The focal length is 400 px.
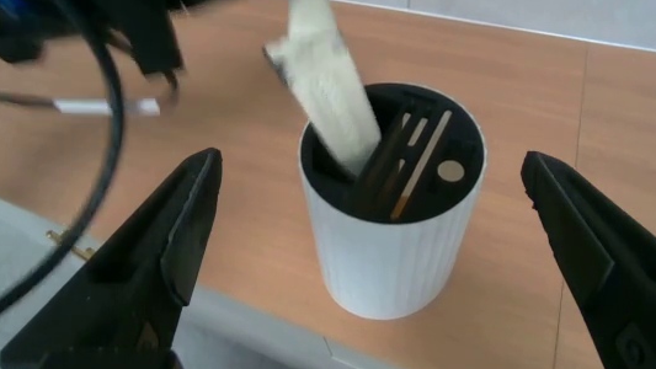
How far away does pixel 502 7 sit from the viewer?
0.67 metres

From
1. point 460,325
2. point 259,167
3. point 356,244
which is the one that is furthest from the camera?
point 259,167

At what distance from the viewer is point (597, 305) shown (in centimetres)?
8.6

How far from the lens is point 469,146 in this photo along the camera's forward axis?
315mm

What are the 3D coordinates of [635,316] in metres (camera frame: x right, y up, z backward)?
(0.058, -0.025, -0.074)

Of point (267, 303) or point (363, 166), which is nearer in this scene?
point (363, 166)

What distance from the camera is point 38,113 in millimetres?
716

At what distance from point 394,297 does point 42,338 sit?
342mm

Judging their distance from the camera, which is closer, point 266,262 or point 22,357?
point 22,357

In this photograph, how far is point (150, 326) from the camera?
0.08 metres

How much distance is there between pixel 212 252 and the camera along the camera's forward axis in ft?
1.67

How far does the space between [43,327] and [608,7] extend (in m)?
0.79

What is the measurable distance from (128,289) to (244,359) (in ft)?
4.09

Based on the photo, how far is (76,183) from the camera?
60.5cm

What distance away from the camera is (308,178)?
307 mm

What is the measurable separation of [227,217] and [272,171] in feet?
0.29

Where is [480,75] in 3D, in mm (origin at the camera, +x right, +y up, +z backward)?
(249, 178, -638)

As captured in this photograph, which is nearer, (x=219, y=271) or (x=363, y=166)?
(x=363, y=166)

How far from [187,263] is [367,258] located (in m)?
0.24

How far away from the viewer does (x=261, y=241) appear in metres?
0.51

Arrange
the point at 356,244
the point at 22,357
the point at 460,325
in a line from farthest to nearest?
the point at 460,325
the point at 356,244
the point at 22,357

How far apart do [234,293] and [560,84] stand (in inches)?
22.35

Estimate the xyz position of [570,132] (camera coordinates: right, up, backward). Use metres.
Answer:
(0.347, 0.075, -0.556)
